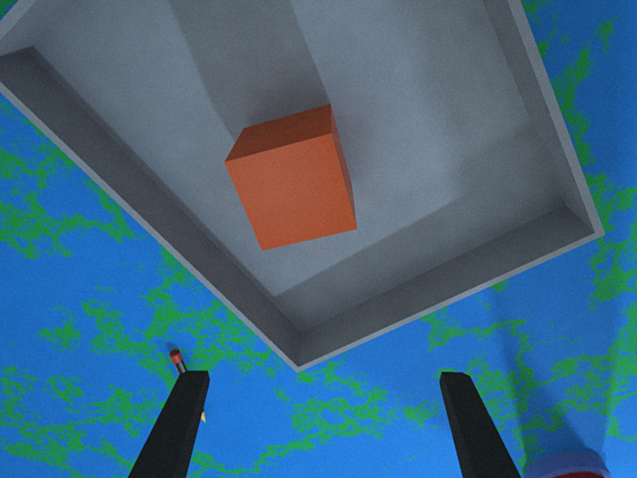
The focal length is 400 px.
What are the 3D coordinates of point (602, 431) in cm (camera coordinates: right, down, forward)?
(30.5, 20.6, 43.2)

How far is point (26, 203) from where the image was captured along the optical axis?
0.30 meters

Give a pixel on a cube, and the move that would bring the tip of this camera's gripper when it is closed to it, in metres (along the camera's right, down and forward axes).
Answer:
[293,178], offset (-0.015, -0.068, 0.110)

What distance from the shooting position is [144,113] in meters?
0.26

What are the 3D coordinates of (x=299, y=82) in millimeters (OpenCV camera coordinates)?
(-12, -94, 244)

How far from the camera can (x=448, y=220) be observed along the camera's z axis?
0.962ft

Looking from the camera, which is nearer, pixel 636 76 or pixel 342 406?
pixel 636 76

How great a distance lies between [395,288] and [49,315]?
0.30 meters

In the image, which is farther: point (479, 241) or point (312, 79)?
point (479, 241)

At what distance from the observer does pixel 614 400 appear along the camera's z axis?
0.40 metres

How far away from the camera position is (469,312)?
345mm

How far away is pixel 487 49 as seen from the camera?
23.2cm

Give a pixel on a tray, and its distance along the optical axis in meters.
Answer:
(405, 122), 0.255 meters

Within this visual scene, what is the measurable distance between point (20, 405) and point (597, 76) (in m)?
0.59

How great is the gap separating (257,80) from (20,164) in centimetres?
17.8

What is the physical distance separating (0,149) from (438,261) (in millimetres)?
321

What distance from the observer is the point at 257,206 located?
22.4cm

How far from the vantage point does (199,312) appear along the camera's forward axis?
13.80 inches

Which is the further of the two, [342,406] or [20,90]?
[342,406]
